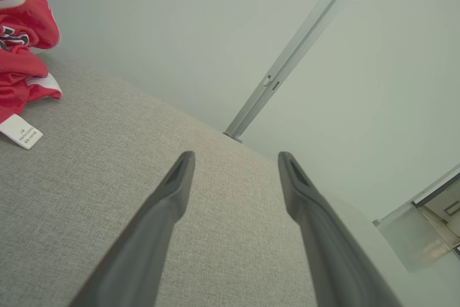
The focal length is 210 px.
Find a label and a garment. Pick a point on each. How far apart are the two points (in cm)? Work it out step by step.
Label: pixel (15, 127), depth ≈ 19.5 cm
Garment: pixel (5, 79), depth ≈ 19.2 cm
Difference in the image plane ≈ 4.8 cm
Depth difference = 19.5 - 19.2 = 0.3 cm
Straight-line distance = sqrt(difference in the image plane^2 + depth difference^2) = sqrt(4.8^2 + 0.3^2) = 4.8 cm
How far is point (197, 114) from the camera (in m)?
0.774
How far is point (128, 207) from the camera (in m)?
0.216
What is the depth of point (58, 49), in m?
0.361
